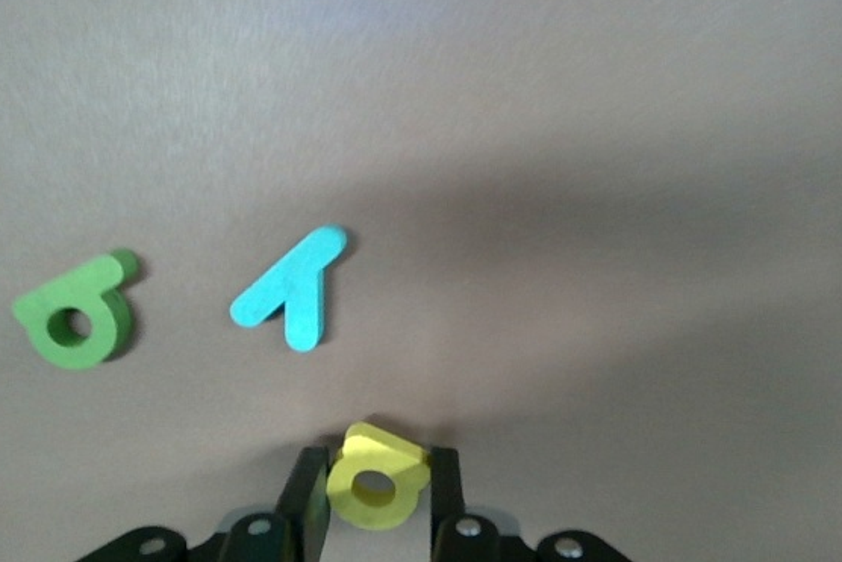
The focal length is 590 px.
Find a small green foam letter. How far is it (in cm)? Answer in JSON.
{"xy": [85, 290], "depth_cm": 14.7}
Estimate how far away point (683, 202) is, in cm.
14.9
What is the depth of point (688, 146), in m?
0.146
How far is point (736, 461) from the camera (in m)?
0.165
